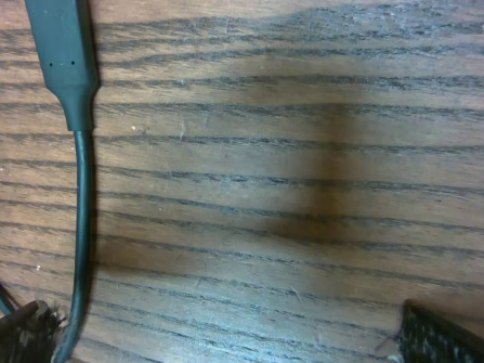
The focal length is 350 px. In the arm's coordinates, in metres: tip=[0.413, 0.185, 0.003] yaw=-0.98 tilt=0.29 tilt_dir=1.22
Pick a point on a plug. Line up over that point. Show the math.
Plug: pixel (70, 17)
Where the gripper would land: (239, 302)
Gap right in the image ≈ -0.044 m
Gap up in the image ≈ 0.079 m
Image right, in the arm's axes = (cos(yaw), sin(yaw)) = (cos(-0.98), sin(-0.98)) = (0.557, -0.830)
Image up, in the arm's axes = (-sin(yaw), cos(yaw)) = (0.830, 0.557)
Move = gap right · image right + gap up · image up = -0.044 · (0.557, -0.830) + 0.079 · (0.830, 0.557) = (0.041, 0.081) m
New position = tip + move = (0.413, 0.185) + (0.041, 0.081) = (0.454, 0.266) m
Length of the move = √(0.041² + 0.081²) = 0.091 m
Lined up before the move (within 0.02 m)? 0.091 ≥ 0.02, so no
